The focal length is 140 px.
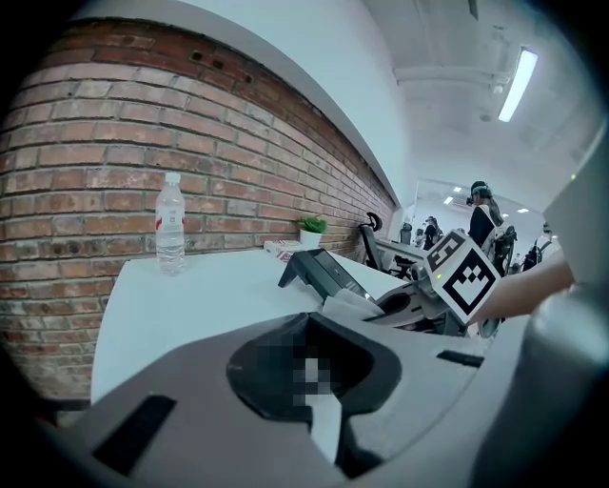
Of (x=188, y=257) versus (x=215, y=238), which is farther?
(x=215, y=238)

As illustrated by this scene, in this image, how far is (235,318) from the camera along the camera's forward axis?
215 mm

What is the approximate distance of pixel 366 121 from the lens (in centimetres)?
67.0

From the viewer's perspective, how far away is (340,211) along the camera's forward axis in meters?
0.985

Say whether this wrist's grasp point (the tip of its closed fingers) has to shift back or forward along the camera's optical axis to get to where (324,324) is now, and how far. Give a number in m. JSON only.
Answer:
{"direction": "back", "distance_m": 0.024}

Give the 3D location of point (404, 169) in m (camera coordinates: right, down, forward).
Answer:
(1.477, -1.107, 1.763)

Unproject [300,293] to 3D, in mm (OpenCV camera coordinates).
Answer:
(-14, 120, 337)

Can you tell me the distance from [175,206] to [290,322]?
325mm

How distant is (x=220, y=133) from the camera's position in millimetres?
341

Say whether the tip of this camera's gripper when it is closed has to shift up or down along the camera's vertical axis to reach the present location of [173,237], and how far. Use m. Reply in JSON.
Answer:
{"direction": "up", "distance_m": 0.065}

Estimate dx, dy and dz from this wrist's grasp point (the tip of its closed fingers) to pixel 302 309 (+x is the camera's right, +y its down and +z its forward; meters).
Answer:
(-0.016, 0.082, 0.171)

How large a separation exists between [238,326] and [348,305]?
179 millimetres

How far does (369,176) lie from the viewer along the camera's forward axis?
1.228 meters

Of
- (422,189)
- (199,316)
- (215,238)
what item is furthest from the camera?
(422,189)

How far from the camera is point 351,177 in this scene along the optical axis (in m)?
0.983

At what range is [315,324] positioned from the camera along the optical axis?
0.306 ft

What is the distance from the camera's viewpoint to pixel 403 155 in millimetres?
1542

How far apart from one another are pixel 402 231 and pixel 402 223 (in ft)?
0.541

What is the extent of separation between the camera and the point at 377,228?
119.7cm

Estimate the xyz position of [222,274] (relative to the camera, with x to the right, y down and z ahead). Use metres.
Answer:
(-0.217, 0.080, 0.339)

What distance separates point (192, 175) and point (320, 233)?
542mm

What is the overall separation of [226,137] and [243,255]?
0.398 meters

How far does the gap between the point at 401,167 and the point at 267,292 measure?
6.902 ft

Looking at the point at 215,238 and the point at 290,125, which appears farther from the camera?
the point at 290,125

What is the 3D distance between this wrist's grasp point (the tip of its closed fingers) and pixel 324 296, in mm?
160

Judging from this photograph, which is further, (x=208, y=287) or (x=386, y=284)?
(x=386, y=284)

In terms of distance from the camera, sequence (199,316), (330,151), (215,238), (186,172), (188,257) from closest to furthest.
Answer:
(199,316)
(186,172)
(188,257)
(215,238)
(330,151)
